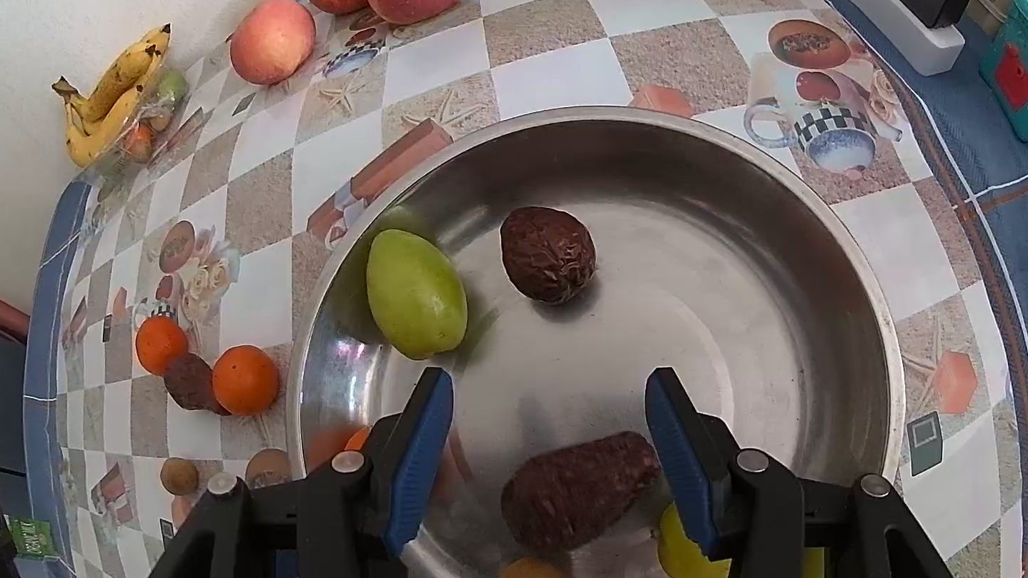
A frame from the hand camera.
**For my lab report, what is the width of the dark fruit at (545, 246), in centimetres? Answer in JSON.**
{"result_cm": 3.5}

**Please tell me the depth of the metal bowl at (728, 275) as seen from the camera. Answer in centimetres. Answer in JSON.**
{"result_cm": 16.5}

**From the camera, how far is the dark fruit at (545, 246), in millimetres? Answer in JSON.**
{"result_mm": 158}

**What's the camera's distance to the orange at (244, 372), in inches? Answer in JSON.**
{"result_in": 6.6}

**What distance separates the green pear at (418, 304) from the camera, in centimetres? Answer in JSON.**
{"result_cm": 15.3}

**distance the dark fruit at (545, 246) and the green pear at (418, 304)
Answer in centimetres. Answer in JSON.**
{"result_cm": 5.0}

